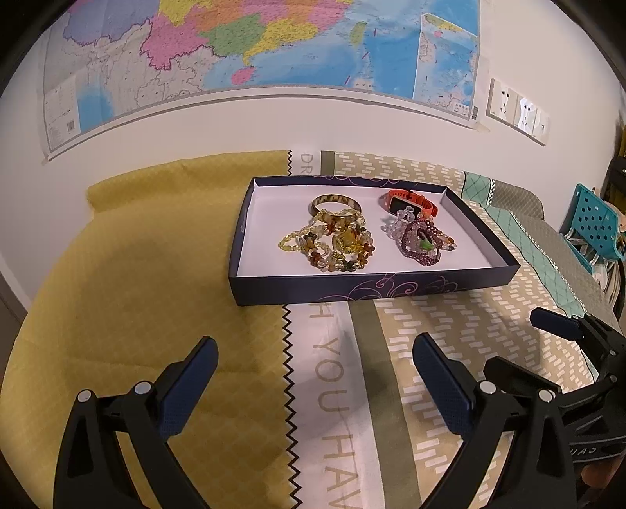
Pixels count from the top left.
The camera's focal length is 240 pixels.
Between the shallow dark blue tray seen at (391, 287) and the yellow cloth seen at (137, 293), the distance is 0.230 m.
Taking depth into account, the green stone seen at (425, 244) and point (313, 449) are 0.215 m apart.
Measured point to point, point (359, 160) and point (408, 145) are 0.104 m apart.
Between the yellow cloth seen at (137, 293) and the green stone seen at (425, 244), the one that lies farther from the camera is the green stone.
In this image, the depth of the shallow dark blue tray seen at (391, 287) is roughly 0.187 m.
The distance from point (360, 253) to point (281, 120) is 0.261 m.
